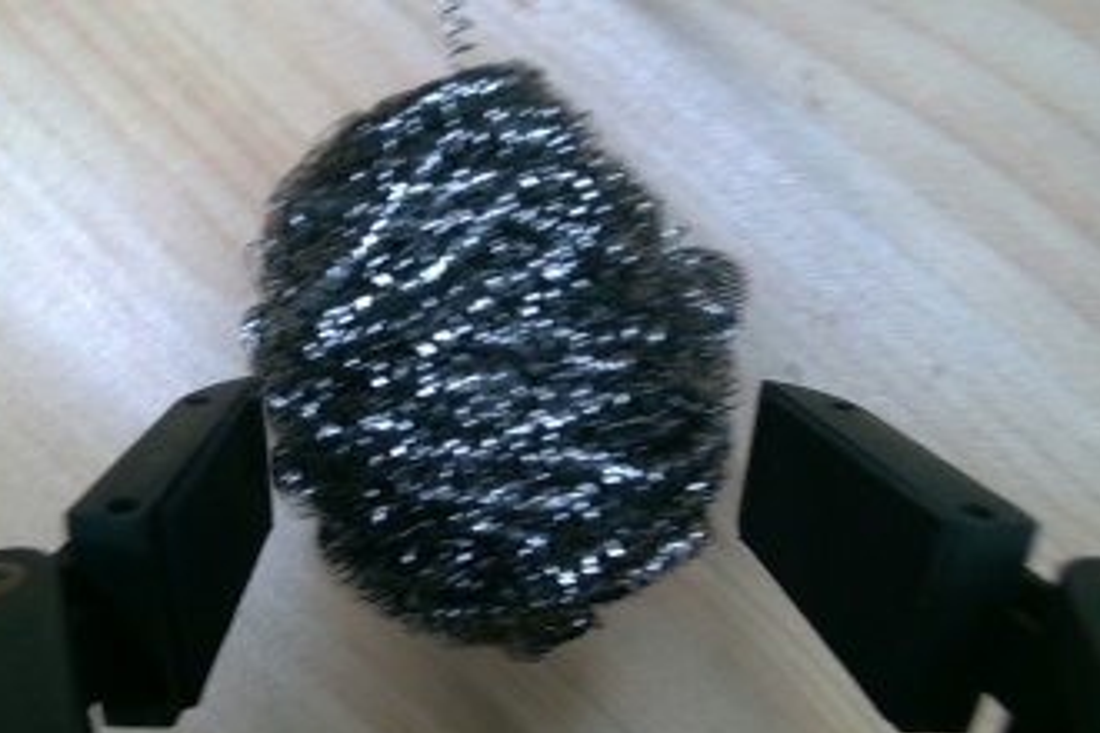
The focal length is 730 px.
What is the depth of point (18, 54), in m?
0.113
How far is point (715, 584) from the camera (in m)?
0.119
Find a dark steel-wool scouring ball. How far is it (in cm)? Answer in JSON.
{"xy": [491, 324], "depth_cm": 7.0}
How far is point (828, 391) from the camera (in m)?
0.116
